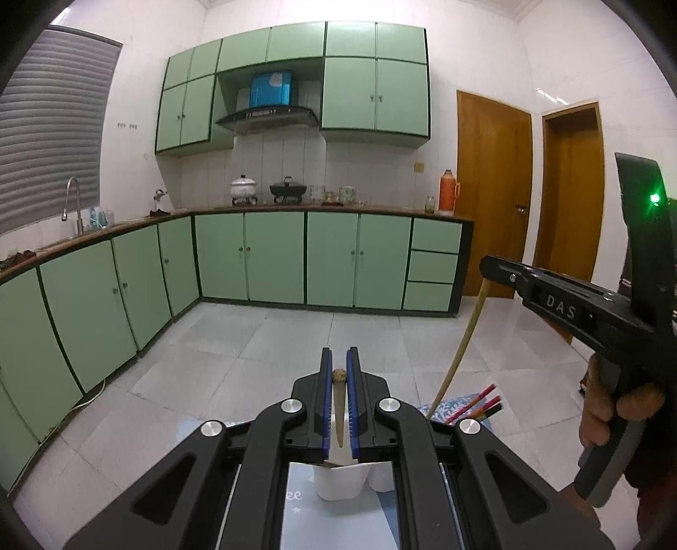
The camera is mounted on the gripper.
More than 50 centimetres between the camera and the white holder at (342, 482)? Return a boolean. False
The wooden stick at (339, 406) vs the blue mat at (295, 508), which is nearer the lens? The wooden stick.
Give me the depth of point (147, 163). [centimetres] 163.4 centimetres.
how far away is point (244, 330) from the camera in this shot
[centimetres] 166.9 centimetres.
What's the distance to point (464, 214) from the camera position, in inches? 84.8 inches.
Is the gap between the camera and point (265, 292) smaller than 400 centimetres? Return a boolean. True
